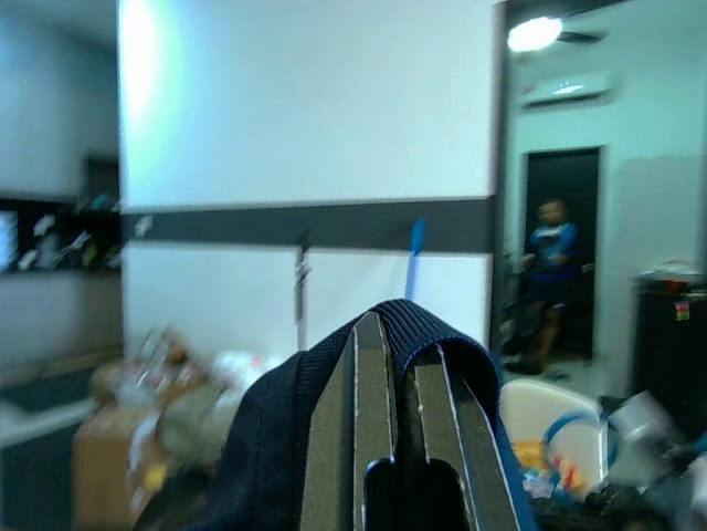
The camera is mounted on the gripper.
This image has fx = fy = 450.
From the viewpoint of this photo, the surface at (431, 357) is 85 mm away.
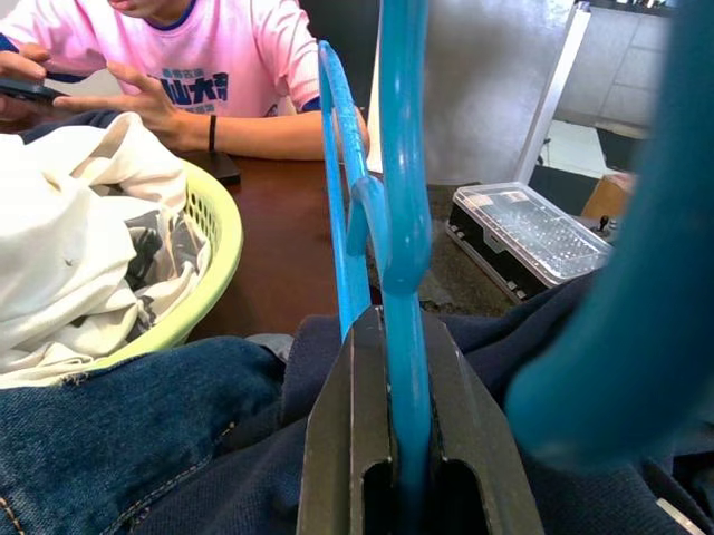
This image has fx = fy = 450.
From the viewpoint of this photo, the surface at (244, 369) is 233 mm away.
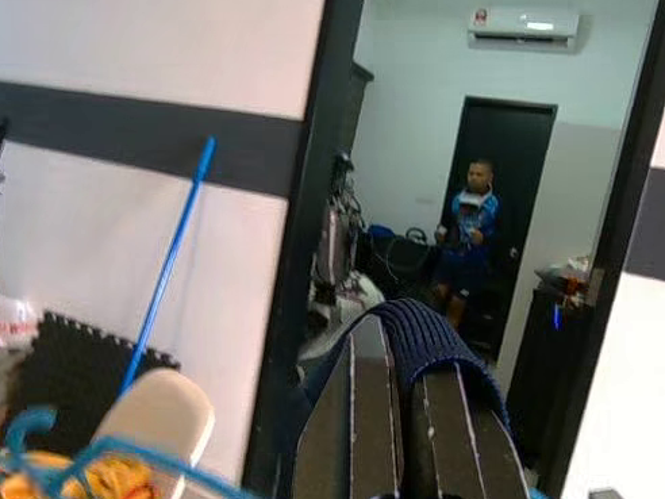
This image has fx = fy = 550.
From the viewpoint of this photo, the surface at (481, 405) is 78 mm away.
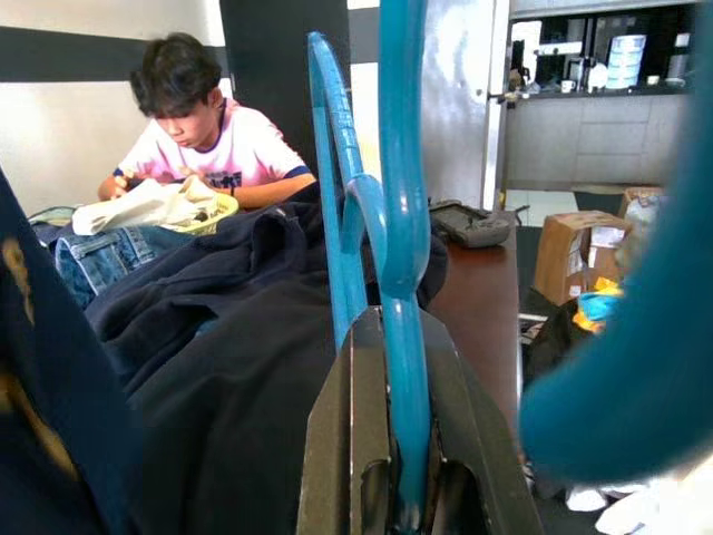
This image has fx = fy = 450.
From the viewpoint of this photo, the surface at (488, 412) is 73 mm away.
